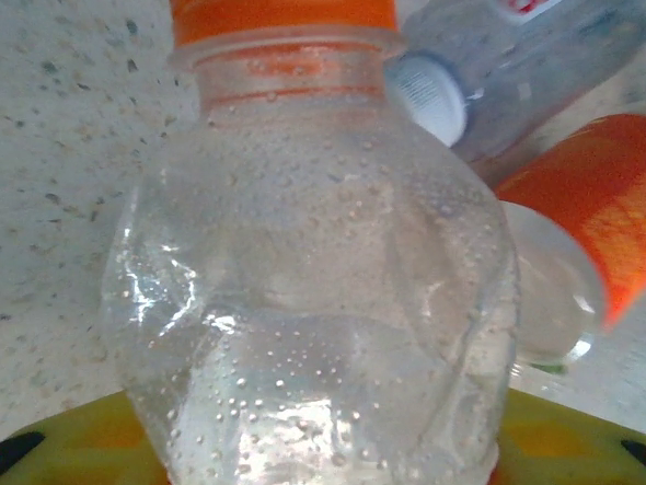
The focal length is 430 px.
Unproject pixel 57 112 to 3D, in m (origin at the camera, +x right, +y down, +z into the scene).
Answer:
(-0.078, -0.038, 0.123)

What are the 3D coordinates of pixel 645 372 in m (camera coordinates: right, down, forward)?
(0.171, 0.069, 0.224)

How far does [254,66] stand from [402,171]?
0.027 m

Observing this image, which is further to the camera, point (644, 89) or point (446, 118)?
point (644, 89)

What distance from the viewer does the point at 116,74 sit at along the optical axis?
0.421 feet

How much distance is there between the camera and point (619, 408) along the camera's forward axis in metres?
0.217

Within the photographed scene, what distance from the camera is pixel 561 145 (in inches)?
6.00

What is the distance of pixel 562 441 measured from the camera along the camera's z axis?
0.067 meters

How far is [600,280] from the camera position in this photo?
116mm

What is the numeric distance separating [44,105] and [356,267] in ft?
0.384

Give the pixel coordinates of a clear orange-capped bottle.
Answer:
(314, 303)

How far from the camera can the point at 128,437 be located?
7.0 centimetres

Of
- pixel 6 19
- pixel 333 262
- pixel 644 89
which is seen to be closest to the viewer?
pixel 333 262

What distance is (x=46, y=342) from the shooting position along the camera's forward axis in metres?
0.124

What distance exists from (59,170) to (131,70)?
3.7cm

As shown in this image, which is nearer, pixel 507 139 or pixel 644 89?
pixel 507 139

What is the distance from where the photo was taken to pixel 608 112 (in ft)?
0.683

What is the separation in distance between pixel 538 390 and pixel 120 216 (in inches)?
7.48
